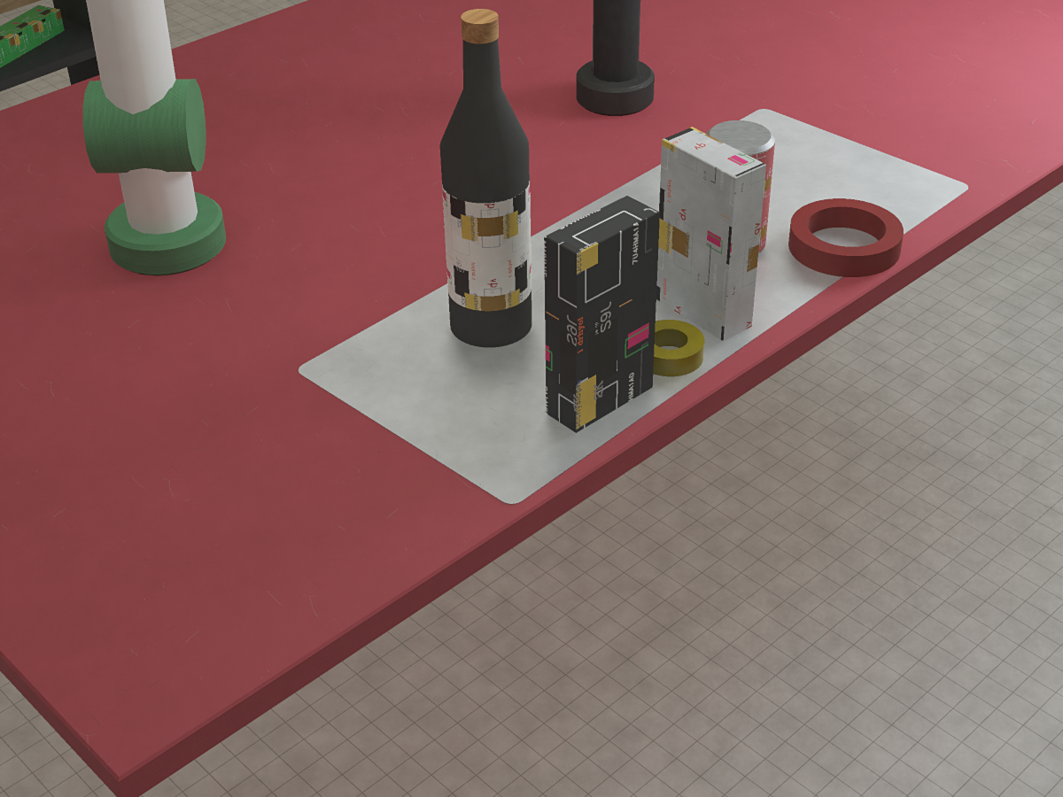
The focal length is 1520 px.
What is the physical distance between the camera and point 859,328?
9.729 feet

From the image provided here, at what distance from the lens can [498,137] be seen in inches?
49.77

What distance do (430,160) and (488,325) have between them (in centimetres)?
36.3

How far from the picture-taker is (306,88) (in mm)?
1810

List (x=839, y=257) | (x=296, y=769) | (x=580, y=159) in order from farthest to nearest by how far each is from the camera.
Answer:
(x=296, y=769) → (x=580, y=159) → (x=839, y=257)

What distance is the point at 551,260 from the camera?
1.200 meters

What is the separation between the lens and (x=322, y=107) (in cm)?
176.9

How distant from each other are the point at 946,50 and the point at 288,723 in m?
1.286

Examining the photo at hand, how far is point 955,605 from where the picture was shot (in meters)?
2.367

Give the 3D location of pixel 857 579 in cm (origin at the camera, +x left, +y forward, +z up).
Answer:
(-51.7, 241.5, -28.7)

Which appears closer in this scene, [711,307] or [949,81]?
[711,307]

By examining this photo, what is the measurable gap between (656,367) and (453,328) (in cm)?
19.2

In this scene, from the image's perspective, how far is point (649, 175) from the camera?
5.340 feet

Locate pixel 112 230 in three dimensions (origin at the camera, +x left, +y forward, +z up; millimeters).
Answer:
(409, 1487, 164)

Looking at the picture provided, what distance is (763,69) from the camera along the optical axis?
6.012 ft

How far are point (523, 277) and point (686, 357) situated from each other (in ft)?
0.529
